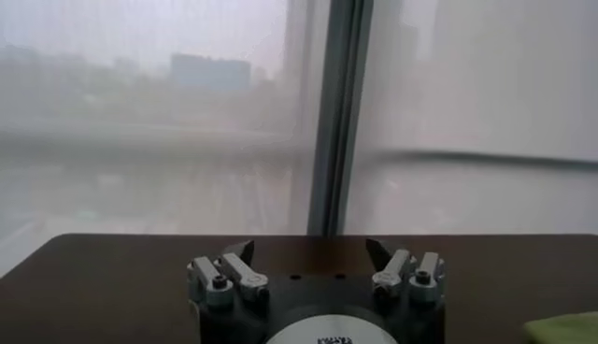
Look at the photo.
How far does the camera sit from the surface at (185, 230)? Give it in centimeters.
60.7 centimeters
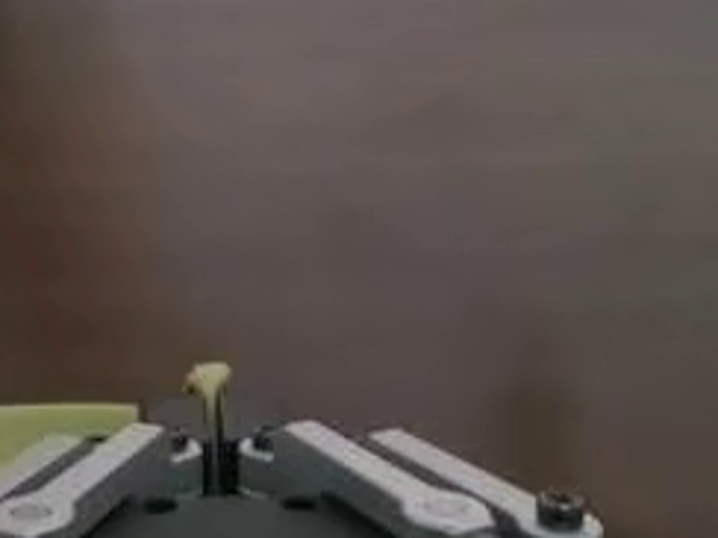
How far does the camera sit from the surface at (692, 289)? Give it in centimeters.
38.5 centimeters
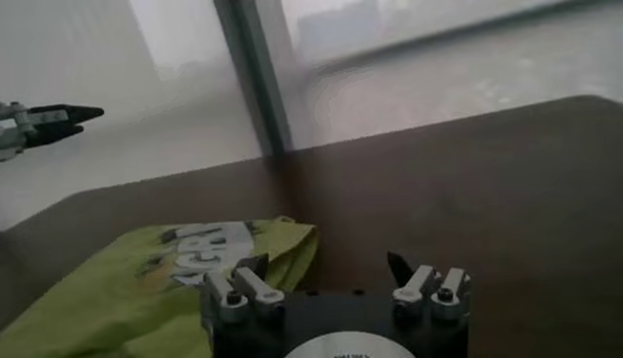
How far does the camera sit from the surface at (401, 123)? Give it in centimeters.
78.7 centimeters
